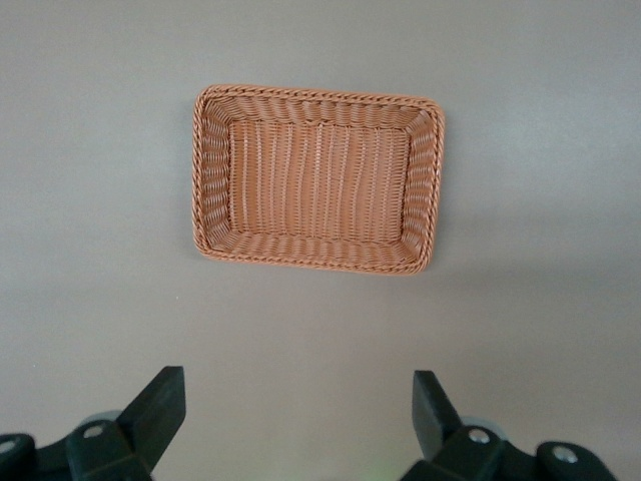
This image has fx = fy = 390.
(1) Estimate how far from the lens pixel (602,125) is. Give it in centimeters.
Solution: 57 cm
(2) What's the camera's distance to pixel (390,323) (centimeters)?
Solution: 63 cm
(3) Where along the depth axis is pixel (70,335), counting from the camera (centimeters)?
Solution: 66 cm
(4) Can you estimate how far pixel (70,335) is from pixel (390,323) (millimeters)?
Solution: 545 mm
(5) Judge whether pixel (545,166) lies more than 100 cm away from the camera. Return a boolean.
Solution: False
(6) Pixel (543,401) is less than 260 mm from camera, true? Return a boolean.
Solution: False
